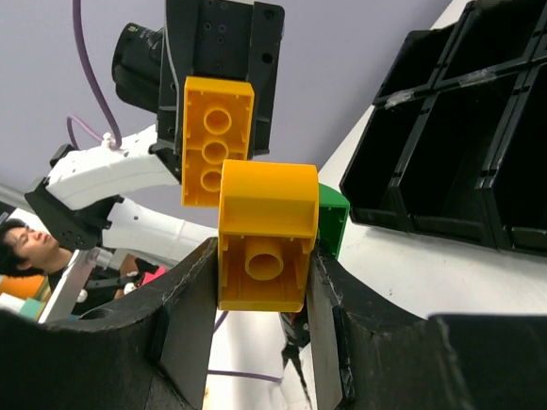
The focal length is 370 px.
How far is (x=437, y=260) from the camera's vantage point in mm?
437

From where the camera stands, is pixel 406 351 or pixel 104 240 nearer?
pixel 406 351

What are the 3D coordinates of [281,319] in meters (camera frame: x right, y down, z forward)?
(0.014, 0.203, 0.655)

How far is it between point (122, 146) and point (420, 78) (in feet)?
1.468

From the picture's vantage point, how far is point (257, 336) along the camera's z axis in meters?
0.720

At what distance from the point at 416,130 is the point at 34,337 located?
47.1cm

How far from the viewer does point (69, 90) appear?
72.2 cm

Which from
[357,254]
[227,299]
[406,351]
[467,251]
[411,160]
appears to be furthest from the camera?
[357,254]

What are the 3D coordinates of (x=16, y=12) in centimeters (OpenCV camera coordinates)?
(-45.5, -34.0, 64.5)

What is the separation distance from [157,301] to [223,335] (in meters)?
0.829

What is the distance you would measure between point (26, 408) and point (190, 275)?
5.9 centimetres

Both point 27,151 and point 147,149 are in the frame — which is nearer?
point 147,149

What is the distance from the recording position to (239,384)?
697mm

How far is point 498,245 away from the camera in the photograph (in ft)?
1.116

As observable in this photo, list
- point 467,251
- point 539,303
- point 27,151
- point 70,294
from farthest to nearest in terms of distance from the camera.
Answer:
1. point 70,294
2. point 27,151
3. point 467,251
4. point 539,303

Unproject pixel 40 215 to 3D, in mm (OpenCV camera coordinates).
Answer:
(-306, 14, 484)

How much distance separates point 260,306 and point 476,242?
1.014 ft

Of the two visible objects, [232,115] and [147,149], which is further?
[147,149]

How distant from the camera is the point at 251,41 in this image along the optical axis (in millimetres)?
234

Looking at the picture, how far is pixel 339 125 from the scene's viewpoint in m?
0.806

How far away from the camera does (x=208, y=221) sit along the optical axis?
35.67 inches

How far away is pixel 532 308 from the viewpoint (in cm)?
32.5

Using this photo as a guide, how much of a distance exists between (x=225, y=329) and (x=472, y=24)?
0.745 meters
